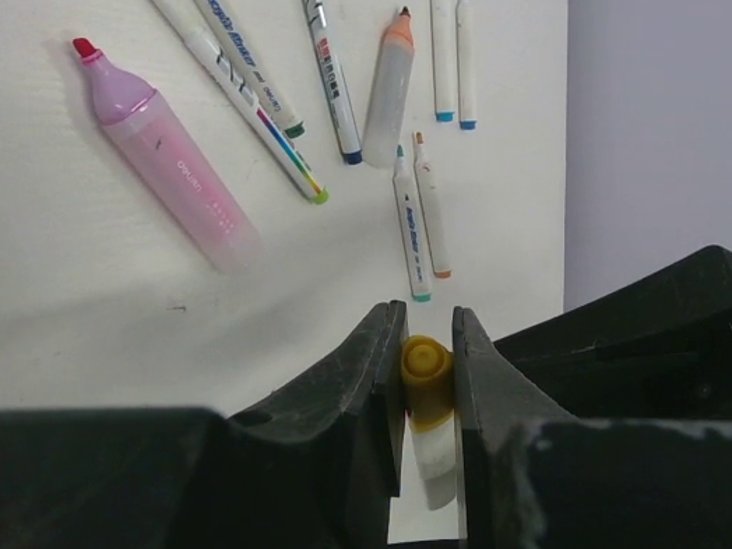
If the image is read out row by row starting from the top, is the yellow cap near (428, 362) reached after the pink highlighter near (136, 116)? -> yes
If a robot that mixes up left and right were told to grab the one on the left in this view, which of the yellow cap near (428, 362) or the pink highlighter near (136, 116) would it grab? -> the yellow cap
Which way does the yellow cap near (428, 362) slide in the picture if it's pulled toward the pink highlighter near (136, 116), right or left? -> left
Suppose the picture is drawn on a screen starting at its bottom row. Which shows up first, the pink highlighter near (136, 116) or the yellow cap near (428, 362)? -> the yellow cap
